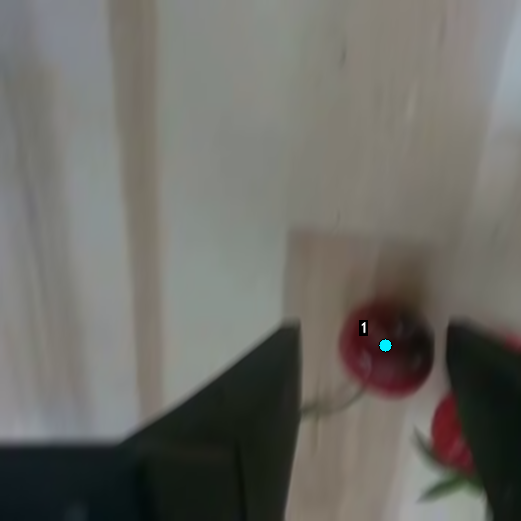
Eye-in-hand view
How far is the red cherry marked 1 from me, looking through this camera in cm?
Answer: 11.4
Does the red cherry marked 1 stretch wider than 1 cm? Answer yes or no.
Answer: Yes.
